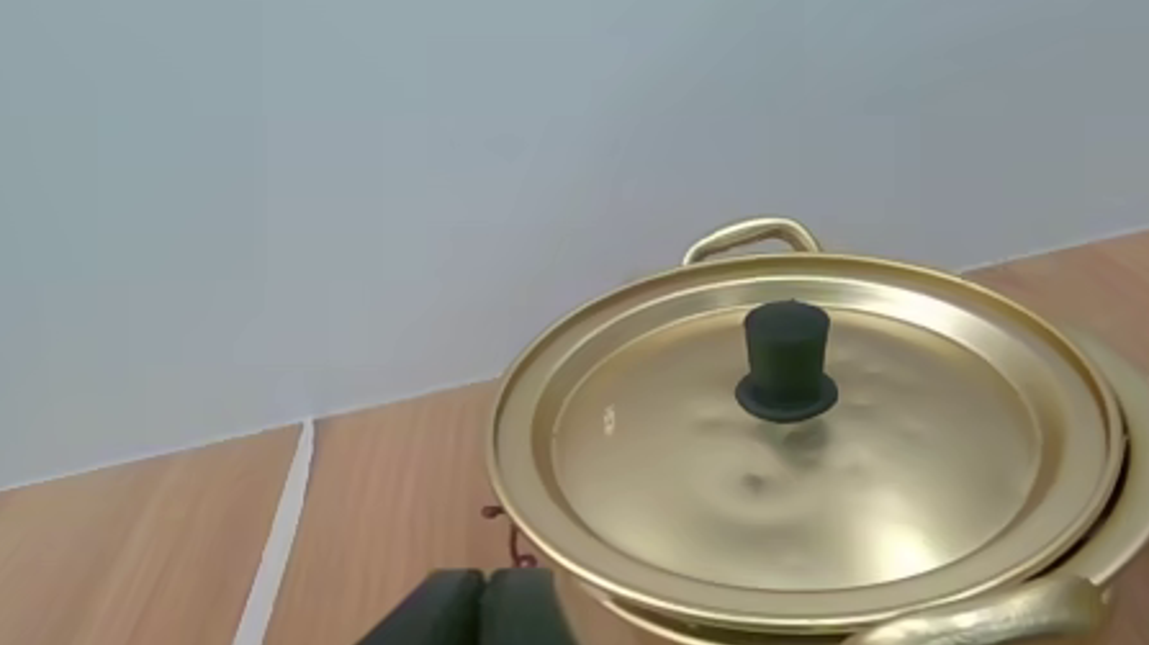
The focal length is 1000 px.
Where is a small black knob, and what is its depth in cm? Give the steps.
Location: (787, 389)
Endpoints: (786, 301), (786, 422)
Apparent size = 422 - 301 = 121 px
Real size ≈ 3.2 cm
Distance from the camera = focal length * real size / apparent size = 1000 * 3.2 / 121 = 26.4 cm
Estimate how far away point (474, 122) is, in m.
0.428
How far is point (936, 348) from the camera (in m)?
0.302
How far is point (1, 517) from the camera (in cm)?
48.5
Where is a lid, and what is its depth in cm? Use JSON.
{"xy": [810, 440], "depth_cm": 26.1}
